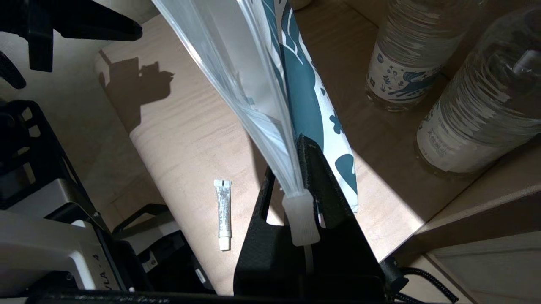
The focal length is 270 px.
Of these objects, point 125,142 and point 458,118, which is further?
point 125,142

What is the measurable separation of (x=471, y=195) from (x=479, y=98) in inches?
3.51

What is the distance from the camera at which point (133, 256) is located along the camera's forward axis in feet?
1.676

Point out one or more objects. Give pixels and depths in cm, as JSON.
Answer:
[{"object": "small white tube", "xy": [222, 213], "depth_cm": 28.8}]

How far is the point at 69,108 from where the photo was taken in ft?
4.730

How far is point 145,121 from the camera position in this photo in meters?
0.357

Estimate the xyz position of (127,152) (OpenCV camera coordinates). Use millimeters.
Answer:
(-692, 8, 1284)

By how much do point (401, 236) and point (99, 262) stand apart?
39.8 centimetres

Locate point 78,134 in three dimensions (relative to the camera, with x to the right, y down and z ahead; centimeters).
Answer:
(-98.7, -8.0, 136.7)

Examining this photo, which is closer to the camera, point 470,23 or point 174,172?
point 470,23

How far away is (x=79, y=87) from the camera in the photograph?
4.881ft

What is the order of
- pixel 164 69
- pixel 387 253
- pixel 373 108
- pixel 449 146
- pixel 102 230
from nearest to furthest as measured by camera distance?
pixel 449 146 → pixel 387 253 → pixel 373 108 → pixel 164 69 → pixel 102 230

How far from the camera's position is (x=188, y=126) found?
0.344 metres

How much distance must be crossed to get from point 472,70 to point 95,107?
1.642 meters

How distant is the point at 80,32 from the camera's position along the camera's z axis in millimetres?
259

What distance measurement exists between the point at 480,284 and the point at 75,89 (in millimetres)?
1953

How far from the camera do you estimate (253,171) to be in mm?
308

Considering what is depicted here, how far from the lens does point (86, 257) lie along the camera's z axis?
1.195 feet
